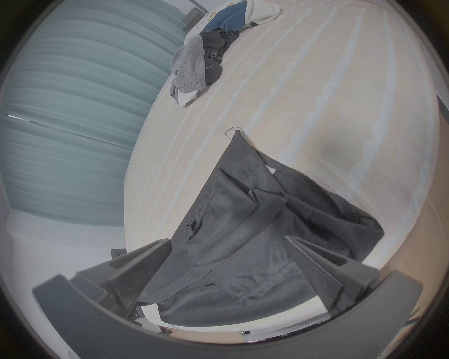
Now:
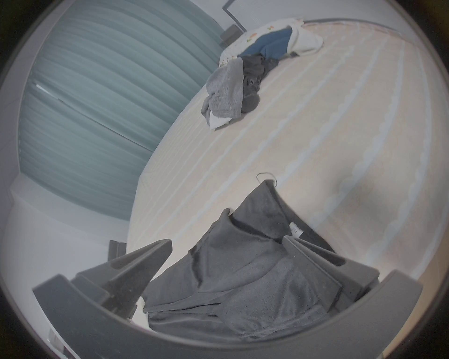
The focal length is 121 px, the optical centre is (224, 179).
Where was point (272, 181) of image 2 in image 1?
[240, 132]
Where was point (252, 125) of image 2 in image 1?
[217, 92]
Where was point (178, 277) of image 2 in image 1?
[173, 254]
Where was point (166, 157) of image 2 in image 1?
[145, 148]
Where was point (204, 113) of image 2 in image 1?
[173, 94]
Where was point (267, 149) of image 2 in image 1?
[232, 108]
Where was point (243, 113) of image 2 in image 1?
[208, 84]
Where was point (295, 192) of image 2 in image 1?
[262, 136]
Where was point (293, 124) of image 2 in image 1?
[253, 81]
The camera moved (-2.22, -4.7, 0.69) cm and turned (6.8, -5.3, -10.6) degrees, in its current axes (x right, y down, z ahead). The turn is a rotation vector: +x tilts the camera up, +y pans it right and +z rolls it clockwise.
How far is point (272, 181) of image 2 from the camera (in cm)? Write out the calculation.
In image 1: (240, 132)
Lens distortion: small
Without the rotation = (240, 132) rotated by (-6.8, 5.3, 10.6) degrees = (258, 152)
Shift in y = 152 - 181 = -29 px
Pixels from centre = 152 - 179 = -27 px
Depth = (focal length * move down - pixels from centre * move ahead) / shift = (121 * (-4.7) - (-27) * 0.69) / (-29) = (-568.7 - (-18.63)) / (-29) = -550.07 / (-29) = 19.0 cm
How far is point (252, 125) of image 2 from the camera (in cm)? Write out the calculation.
In image 1: (217, 92)
Lens distortion: too large to triangulate
Depth ~ 26.5 cm
